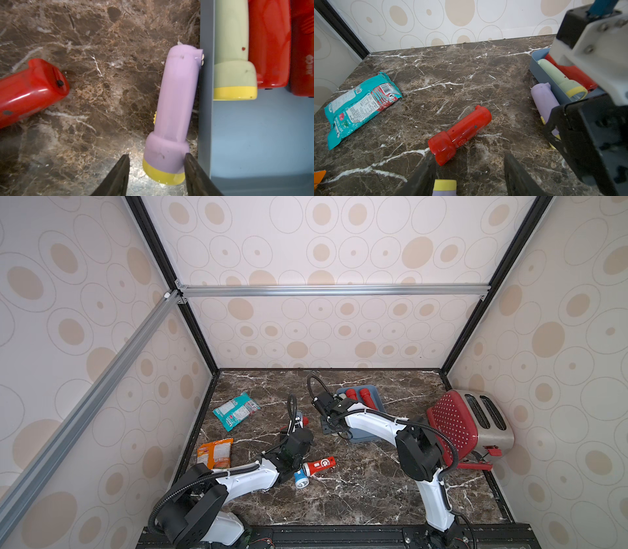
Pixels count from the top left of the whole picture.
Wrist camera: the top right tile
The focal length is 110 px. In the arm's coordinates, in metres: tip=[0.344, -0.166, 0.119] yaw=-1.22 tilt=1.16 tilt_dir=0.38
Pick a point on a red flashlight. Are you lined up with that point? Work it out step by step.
Red flashlight: pixel (461, 132)
Spot straight below the gripper: (474, 176)
Error right in the picture ≈ -0.019 m
Error up in the picture ≈ 0.055 m
Picture right, in the arm's axes = (cos(yaw), sin(yaw)) = (cos(-1.22), sin(-1.22)) = (0.344, -0.939)
Picture up, in the arm's axes = (-sin(yaw), cos(yaw)) = (0.939, 0.344)
Move = error right × picture right + error up × picture up = -0.019 × (0.344, -0.939) + 0.055 × (0.939, 0.344) = (0.045, 0.037) m
New position = tip + move = (0.344, -0.166) + (0.045, 0.037) = (0.389, -0.129) m
Distance to move = √(0.045² + 0.037²) = 0.058 m
Lined up (within 0.02 m)? 0.058 ≥ 0.02, so no
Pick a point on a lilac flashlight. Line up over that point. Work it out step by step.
Lilac flashlight: pixel (543, 100)
Spot straight below the gripper: (474, 176)
Error right in the picture ≈ 0.141 m
Error up in the picture ≈ 0.112 m
Picture right, in the arm's axes = (cos(yaw), sin(yaw)) = (cos(-1.22), sin(-1.22)) = (0.344, -0.939)
Picture up, in the arm's axes = (-sin(yaw), cos(yaw)) = (0.939, 0.344)
Move = error right × picture right + error up × picture up = 0.141 × (0.344, -0.939) + 0.112 × (0.939, 0.344) = (0.154, -0.094) m
New position = tip + move = (0.344, -0.166) + (0.154, -0.094) = (0.498, -0.260) m
Distance to move = √(0.154² + (-0.094)²) = 0.180 m
Lined up to begin with (within 0.02 m)? 0.180 ≥ 0.02, so no
